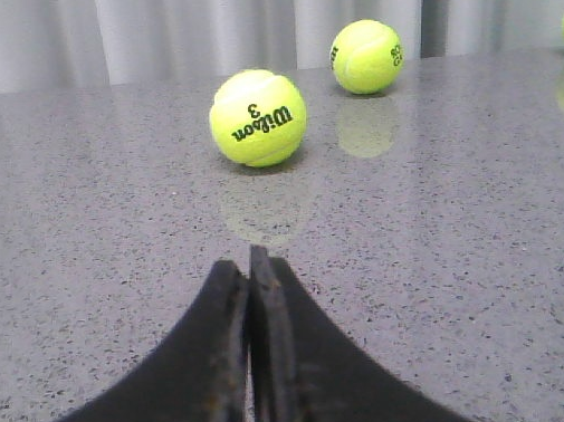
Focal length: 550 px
> Give me the width of the tennis ball, please. Use m. Leave out the unit.
0.067
> What's the camera's distance to the tennis ball, in m? Leave out the unit.
0.361
